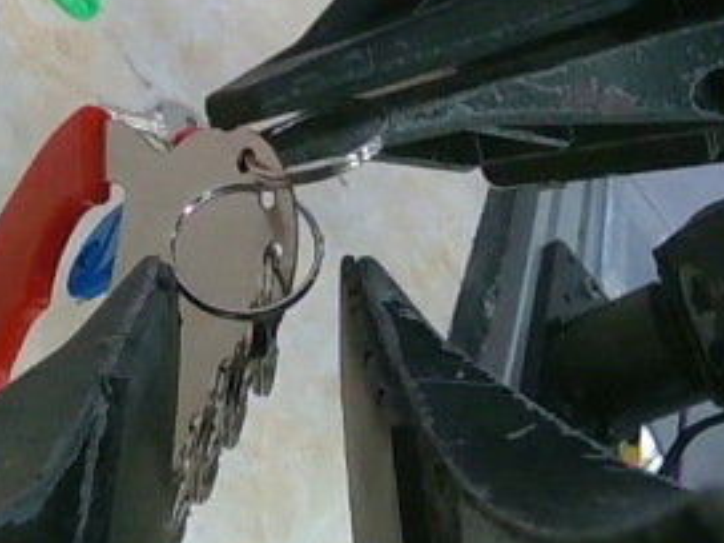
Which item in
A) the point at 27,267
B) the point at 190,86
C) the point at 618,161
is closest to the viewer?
the point at 27,267

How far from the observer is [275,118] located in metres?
0.166

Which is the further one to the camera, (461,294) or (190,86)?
(461,294)

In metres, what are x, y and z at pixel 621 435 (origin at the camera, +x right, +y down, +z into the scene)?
(0.128, 0.080, 0.547)

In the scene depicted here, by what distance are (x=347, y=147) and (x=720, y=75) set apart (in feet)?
0.201

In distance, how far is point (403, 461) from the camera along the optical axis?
0.287 ft

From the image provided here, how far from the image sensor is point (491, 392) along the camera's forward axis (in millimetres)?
103

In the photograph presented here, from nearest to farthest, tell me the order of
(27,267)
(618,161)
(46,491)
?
(46,491), (27,267), (618,161)

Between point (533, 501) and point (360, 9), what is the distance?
13.8 cm

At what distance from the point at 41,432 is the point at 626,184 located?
2.504ft

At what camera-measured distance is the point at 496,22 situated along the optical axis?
163mm

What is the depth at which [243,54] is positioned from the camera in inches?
17.73

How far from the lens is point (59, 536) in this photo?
66mm

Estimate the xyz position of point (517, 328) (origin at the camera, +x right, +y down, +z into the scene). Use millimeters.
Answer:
(79, 28, 552)

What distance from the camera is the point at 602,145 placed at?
8.42 inches

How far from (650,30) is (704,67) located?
0.010 meters

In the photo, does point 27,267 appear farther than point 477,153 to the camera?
No

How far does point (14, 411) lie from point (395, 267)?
0.392 m

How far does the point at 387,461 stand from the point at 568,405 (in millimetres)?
456

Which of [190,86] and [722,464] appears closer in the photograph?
[190,86]

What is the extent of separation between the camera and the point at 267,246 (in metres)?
0.153

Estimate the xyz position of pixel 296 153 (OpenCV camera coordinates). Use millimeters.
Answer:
(-10, -19, 161)

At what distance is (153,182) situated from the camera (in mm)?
171
